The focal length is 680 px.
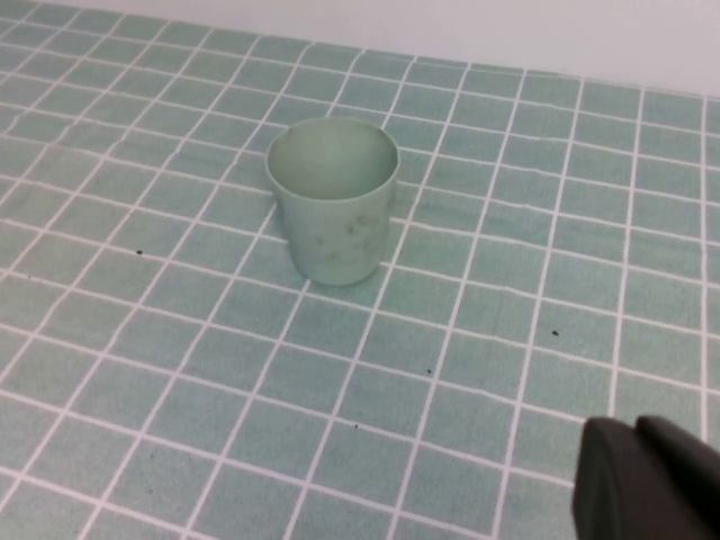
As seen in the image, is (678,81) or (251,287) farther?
(678,81)

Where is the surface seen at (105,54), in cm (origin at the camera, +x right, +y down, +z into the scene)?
(-23.2, -21.1, 63.2)

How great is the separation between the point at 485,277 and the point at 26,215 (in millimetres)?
327

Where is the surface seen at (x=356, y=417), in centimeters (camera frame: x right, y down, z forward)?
(-0.1, 7.5, 38.1)

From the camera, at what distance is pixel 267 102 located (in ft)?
1.888

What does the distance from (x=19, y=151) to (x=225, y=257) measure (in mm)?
213

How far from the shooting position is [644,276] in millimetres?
444

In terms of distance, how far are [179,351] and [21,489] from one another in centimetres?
10.9

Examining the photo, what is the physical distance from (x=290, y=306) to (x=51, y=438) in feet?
0.505

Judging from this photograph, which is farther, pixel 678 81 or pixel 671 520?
pixel 678 81

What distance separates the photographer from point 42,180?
1.698 feet

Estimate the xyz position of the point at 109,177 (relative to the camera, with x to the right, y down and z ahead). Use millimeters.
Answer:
(-187, -81, 518)

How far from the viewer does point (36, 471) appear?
1.190 feet

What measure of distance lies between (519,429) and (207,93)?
388mm

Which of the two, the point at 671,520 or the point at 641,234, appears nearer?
the point at 671,520

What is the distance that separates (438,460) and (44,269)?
288 mm

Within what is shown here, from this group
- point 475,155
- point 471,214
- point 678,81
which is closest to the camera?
point 471,214

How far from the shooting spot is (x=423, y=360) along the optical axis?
1.328ft

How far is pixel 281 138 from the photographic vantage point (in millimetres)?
407

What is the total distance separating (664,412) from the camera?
0.380m

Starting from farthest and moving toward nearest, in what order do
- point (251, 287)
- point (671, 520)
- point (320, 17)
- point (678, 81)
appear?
point (320, 17) → point (678, 81) → point (251, 287) → point (671, 520)

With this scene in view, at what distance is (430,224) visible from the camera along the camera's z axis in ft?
1.570

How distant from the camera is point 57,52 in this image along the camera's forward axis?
63.8 cm
